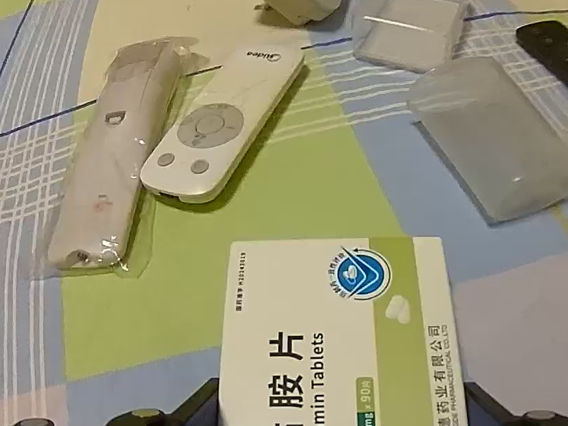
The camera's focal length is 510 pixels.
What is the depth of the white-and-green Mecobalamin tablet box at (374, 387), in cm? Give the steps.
Actual span ~ 6.7 cm
Endpoints: (219, 388), (462, 387)
Span in pixels = sqrt((462 - 219)**2 + (388 - 387)**2) = 243 px
Distance from the camera = focal length * actual span / span in pixels = 510 * 6.7 / 243 = 14.1 cm
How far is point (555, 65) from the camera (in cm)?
25.7
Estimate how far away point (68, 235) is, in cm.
20.1
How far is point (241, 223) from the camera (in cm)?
21.4
